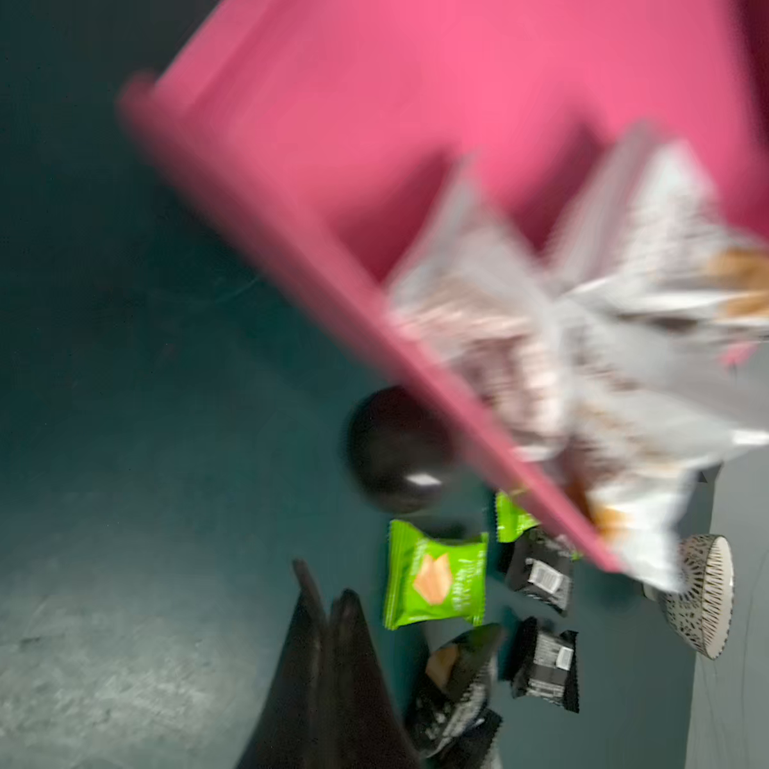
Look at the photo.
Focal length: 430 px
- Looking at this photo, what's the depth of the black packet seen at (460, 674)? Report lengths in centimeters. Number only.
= 24.0
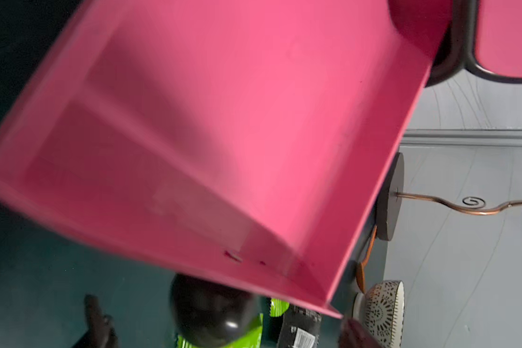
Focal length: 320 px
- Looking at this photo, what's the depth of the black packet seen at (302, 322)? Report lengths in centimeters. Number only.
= 27.2
